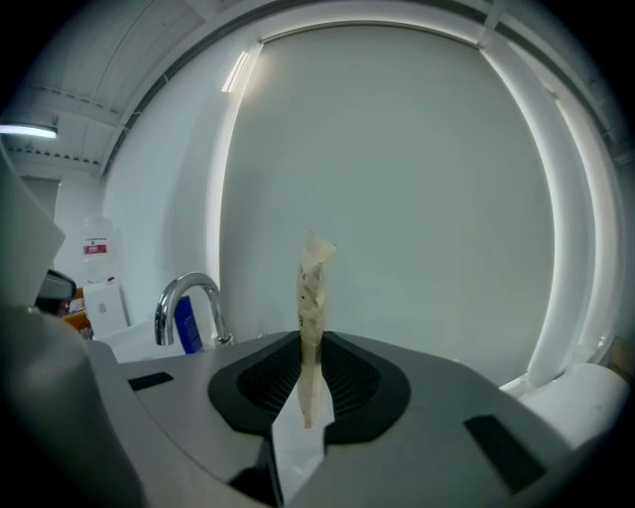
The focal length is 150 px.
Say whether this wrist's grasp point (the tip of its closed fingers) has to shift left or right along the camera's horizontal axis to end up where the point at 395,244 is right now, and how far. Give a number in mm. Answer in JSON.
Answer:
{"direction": "right", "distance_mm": 206}

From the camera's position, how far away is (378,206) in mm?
359

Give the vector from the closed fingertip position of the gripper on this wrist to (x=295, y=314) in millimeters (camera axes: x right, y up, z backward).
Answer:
(-59, -116, -316)

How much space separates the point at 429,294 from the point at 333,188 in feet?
1.266

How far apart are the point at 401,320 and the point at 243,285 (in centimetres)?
49.1

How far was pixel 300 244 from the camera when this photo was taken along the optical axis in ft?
1.338

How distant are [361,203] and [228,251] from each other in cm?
44.6

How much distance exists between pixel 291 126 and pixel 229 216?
36.6cm

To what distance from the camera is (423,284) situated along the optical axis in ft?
1.132

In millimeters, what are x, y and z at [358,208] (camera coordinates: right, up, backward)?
(107, 124, -370)

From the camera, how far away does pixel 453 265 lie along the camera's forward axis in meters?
0.323

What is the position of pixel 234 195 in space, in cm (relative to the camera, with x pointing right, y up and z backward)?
(-28.2, 20.7, -45.2)

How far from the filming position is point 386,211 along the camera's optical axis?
35.6cm

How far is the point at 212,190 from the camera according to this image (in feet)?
1.515

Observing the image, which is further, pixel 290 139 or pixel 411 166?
pixel 290 139

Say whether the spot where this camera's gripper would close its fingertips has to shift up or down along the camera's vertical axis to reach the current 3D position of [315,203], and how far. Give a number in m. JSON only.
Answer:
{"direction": "up", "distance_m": 0.197}

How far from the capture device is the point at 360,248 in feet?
1.231

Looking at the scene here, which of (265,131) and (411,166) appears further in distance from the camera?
(265,131)

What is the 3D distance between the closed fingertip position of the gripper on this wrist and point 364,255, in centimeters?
30.2

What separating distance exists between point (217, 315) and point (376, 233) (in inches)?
15.75

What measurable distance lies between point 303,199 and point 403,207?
0.269 metres

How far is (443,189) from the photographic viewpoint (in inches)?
12.44

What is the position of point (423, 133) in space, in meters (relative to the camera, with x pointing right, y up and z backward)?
(0.313, 0.365, -0.312)

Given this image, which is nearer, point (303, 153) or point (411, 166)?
point (411, 166)

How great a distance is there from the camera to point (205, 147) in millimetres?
396
